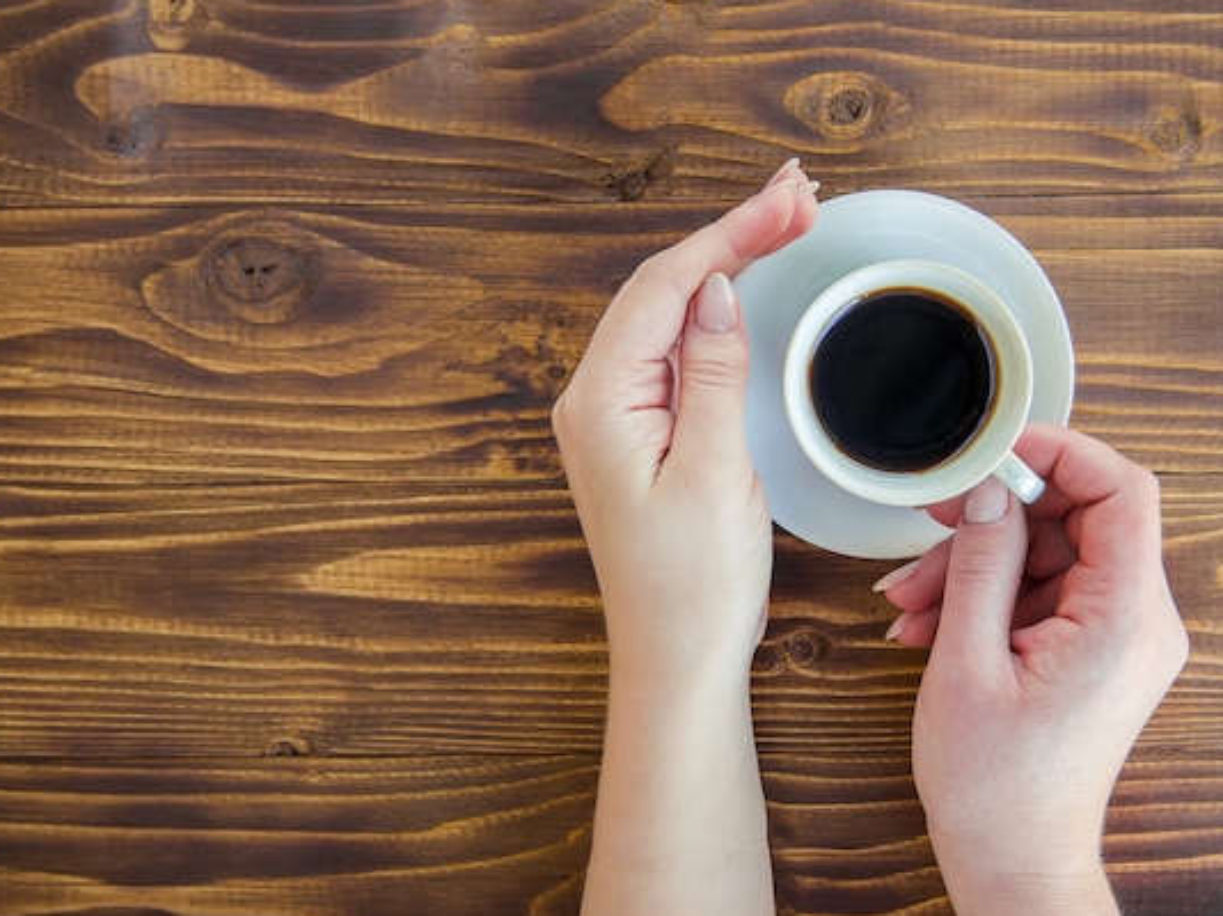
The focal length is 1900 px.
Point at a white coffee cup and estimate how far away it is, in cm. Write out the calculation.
Pixel: (910, 383)
Edge pixels: (809, 308), (1043, 486)
Span in pixels = √((1043 − 809)² + (486 − 308)²) = 294 px
True span ≈ 10.7 cm
Depth = focal length × true span / span in pixels = 1900 × 10.7 / 294 = 69.1 cm
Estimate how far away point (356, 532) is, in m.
0.773
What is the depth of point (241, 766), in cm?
78.0
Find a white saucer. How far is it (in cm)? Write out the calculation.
Pixel: (832, 259)
Edge pixels: (786, 530), (960, 204)
Span in pixels = √((960 − 786)² + (530 − 204)²) = 370 px
True span ≈ 13.8 cm
Depth = focal length × true span / span in pixels = 1900 × 13.8 / 370 = 70.9 cm
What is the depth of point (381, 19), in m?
0.766
